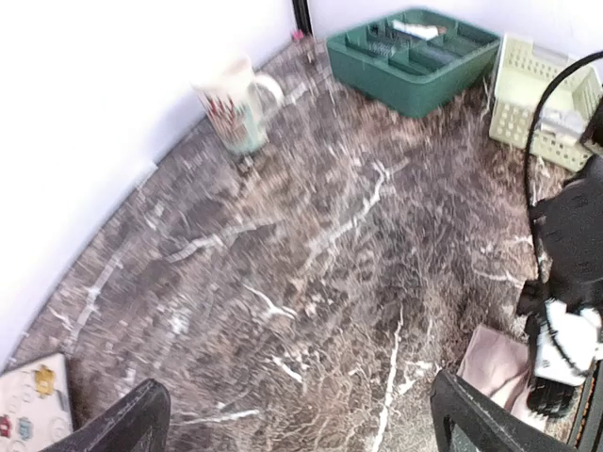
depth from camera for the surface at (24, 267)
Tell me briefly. From the viewpoint of this photo, the surface at (24, 267) is 38.8 cm away.
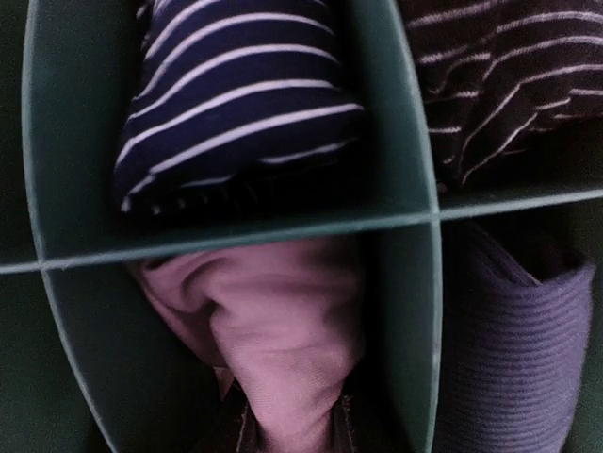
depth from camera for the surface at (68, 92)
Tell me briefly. From the viewpoint of this photo, the surface at (68, 92) is 5.8 cm away.
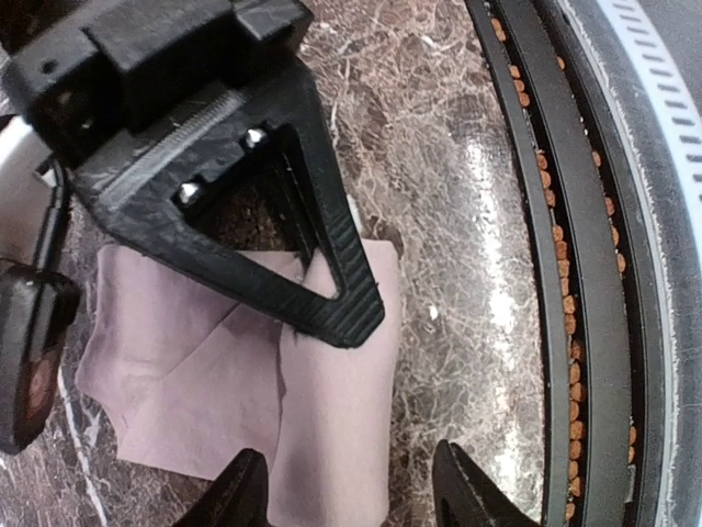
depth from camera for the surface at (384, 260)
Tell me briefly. From the viewpoint of this photo, the surface at (384, 260) is 11.9 cm away.
